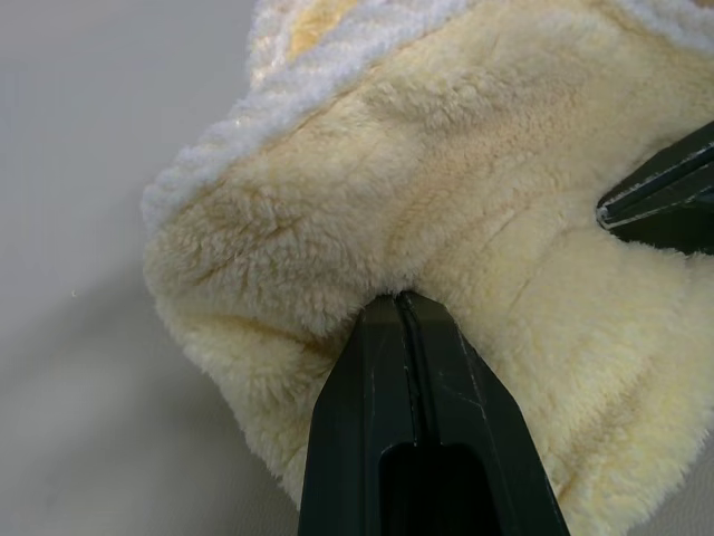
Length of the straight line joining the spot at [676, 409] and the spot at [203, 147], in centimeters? 10.5 cm
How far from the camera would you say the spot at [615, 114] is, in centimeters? 10.6 cm
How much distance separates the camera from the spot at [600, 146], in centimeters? 10.5 cm
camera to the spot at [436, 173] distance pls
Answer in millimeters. 91 mm
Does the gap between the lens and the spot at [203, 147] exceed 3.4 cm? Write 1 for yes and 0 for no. 1
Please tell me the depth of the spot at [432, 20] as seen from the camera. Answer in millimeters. 86 mm
